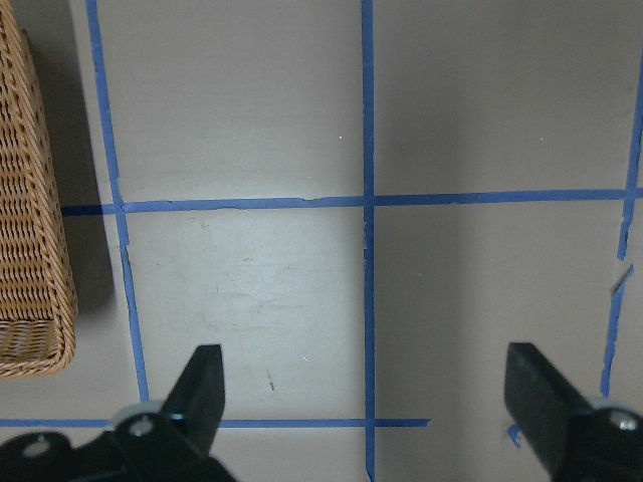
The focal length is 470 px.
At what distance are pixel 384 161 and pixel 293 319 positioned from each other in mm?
177

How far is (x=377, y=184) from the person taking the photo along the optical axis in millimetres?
434

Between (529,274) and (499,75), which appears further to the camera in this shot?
(529,274)

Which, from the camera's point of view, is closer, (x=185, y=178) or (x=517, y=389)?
(x=517, y=389)

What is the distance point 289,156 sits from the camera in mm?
432

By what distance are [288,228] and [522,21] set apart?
0.276 m

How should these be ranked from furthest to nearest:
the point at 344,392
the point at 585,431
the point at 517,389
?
the point at 344,392 → the point at 517,389 → the point at 585,431

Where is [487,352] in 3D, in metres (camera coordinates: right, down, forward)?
(0.160, 0.108, 0.456)

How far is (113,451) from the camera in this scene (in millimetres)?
92

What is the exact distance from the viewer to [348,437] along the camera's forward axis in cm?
48.1

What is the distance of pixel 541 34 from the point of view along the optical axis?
0.406 m

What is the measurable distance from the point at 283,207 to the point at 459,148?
17.1 cm

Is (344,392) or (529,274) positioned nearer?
(529,274)

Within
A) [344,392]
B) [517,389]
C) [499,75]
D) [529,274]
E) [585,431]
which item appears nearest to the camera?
[585,431]

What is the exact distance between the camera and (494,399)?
0.463 metres

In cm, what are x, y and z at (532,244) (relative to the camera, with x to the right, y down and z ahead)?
(19.6, 0.2, 43.7)

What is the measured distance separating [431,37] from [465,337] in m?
0.281

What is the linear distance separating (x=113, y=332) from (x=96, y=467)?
420 millimetres

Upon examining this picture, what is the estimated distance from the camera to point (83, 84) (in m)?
0.427

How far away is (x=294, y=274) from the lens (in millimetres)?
452

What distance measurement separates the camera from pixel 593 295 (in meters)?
0.443

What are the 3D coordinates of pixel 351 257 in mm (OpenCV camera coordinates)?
(26, 14, 447)

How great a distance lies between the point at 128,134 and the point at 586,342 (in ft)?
1.574
